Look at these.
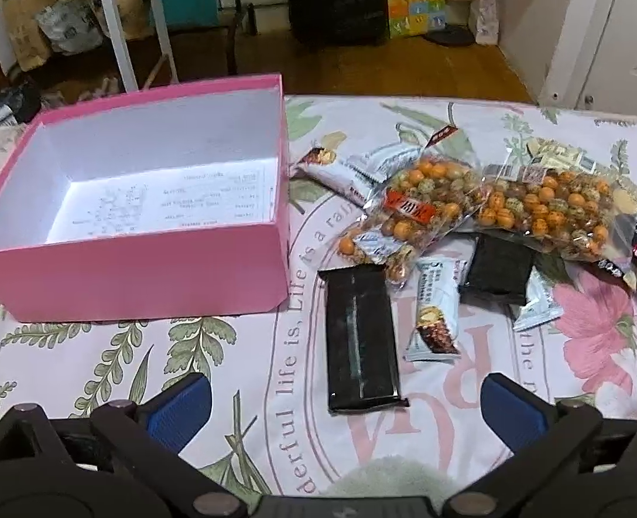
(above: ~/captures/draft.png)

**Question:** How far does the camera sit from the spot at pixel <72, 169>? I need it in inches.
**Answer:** 18.4

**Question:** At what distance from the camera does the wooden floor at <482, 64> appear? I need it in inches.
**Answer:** 58.7

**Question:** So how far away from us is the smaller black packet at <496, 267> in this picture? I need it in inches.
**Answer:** 14.0

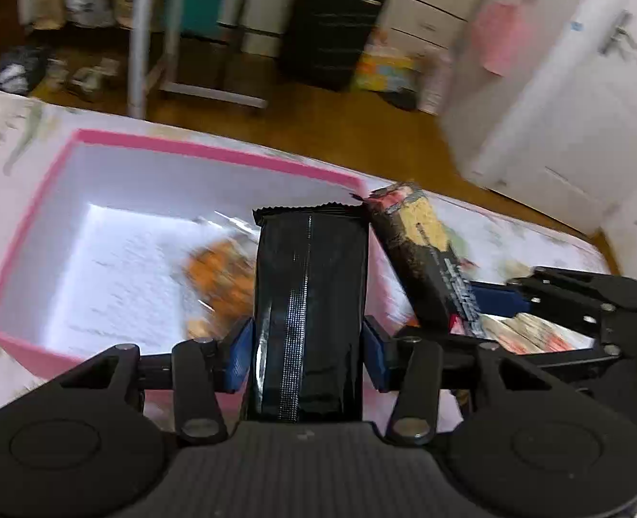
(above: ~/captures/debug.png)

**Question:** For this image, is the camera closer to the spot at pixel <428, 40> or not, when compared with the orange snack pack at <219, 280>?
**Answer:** no

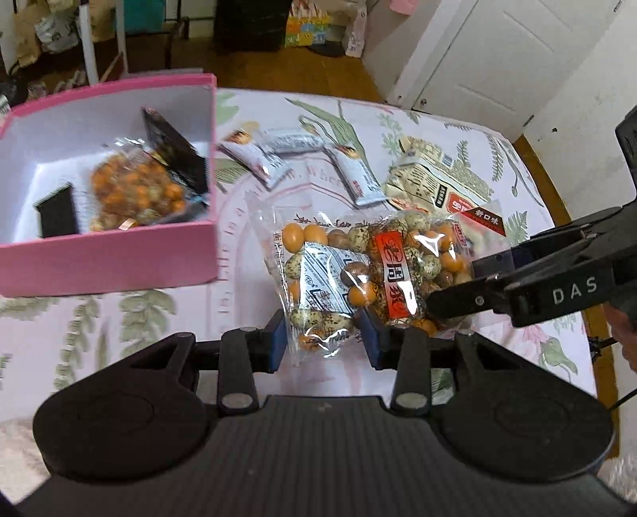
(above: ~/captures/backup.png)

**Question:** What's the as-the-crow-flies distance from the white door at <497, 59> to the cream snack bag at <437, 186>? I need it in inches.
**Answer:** 50.3

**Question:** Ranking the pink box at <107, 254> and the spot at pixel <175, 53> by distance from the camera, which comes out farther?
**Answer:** spot at pixel <175, 53>

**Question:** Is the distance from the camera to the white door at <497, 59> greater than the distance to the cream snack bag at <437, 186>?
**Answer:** yes

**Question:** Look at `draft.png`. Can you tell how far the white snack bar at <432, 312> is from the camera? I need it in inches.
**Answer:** 13.5

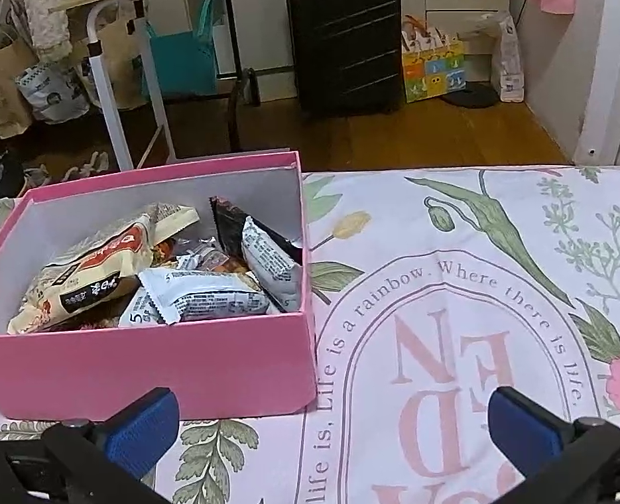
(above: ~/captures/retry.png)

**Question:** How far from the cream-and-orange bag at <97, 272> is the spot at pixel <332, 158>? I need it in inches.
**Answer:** 46.7

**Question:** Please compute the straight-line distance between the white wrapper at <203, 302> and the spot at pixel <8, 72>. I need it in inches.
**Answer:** 63.6

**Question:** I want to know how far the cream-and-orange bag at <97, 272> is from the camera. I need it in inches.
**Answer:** 14.4

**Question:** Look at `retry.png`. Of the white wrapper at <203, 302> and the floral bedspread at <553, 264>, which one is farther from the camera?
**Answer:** floral bedspread

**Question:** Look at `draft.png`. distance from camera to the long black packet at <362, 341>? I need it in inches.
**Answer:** 13.0

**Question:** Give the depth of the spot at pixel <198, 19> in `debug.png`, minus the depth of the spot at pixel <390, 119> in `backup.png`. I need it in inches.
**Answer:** 22.0

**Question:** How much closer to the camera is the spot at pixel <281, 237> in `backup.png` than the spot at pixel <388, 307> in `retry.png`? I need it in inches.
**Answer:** 10.2

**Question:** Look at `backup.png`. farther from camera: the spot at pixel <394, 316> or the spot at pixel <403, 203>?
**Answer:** spot at pixel <403, 203>

